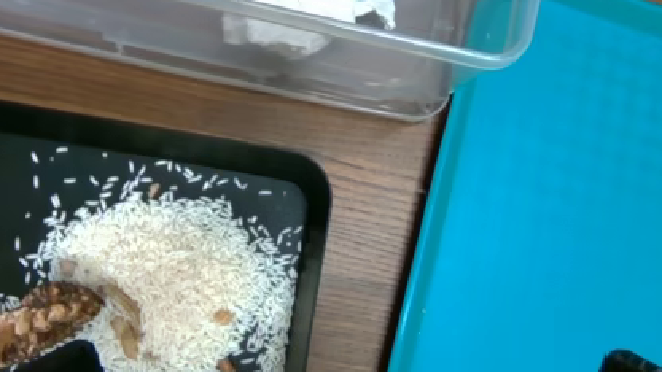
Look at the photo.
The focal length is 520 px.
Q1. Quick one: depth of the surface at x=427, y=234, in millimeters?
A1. Maybe 309 mm.

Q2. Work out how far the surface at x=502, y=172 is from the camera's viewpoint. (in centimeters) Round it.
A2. Estimated at 33 cm.

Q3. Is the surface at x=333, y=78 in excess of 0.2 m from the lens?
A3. yes

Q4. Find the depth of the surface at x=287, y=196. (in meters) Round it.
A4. About 0.31 m.

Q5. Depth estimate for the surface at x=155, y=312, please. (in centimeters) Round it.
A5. Maybe 28 cm.

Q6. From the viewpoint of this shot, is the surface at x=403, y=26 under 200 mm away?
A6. no

